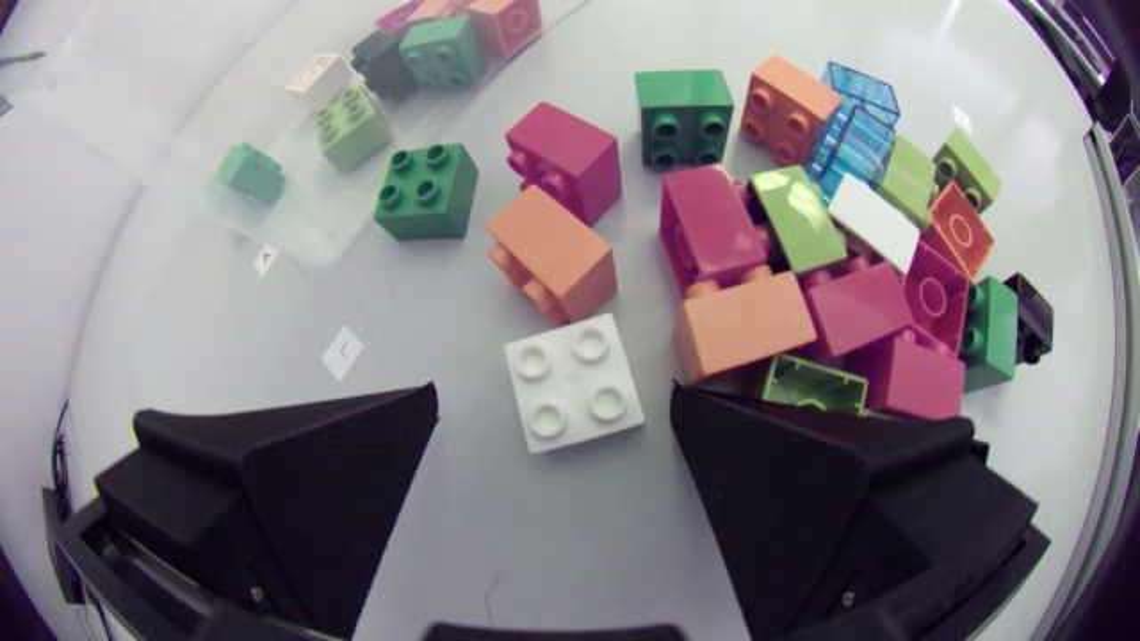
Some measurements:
The camera sees the white brick at a depth of 104 mm.
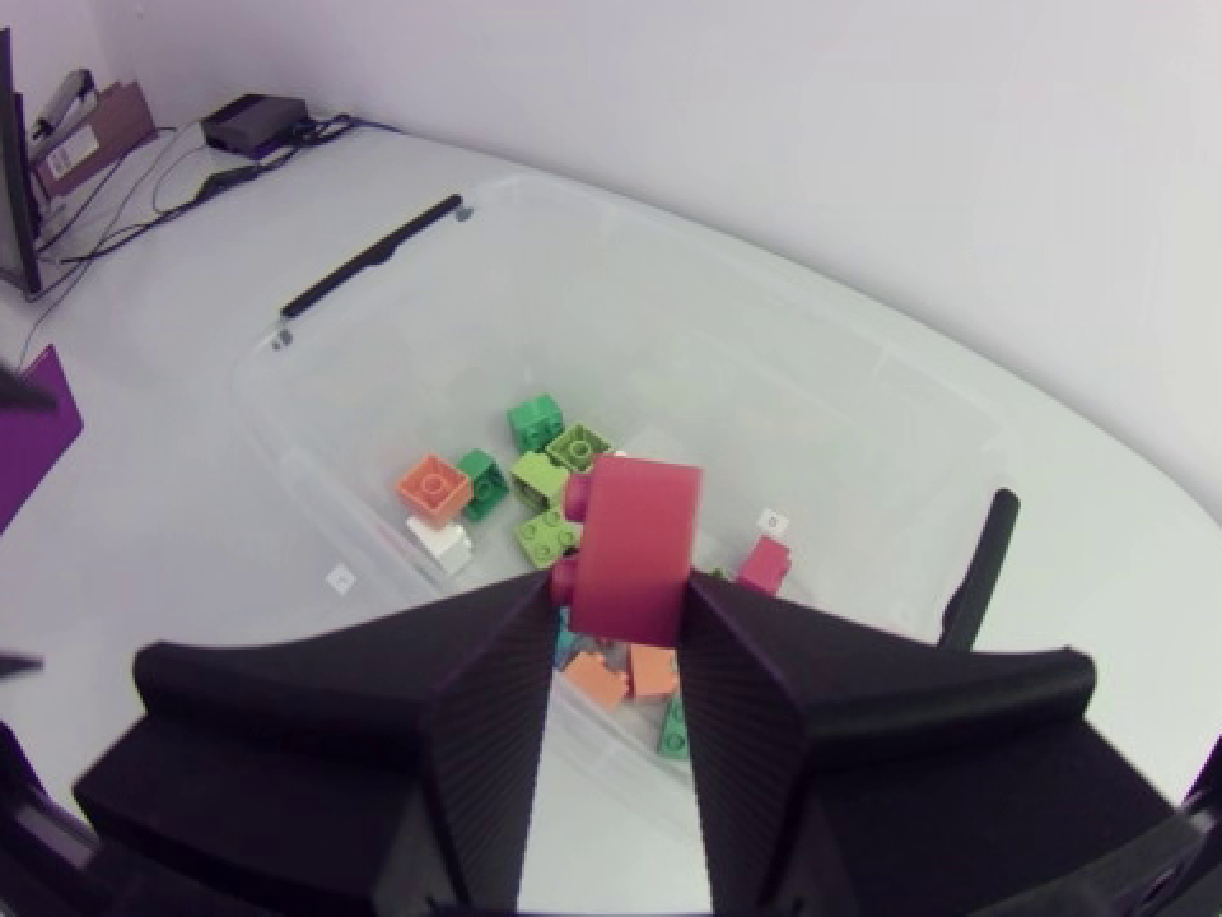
The camera sees the red brick at a depth of 95 mm.
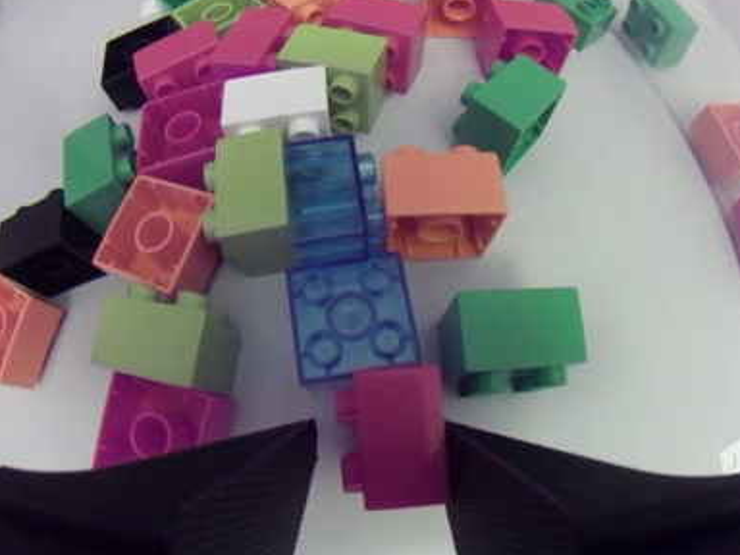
The camera sees the magenta brick at x=399, y=438 at a depth of 92 mm.
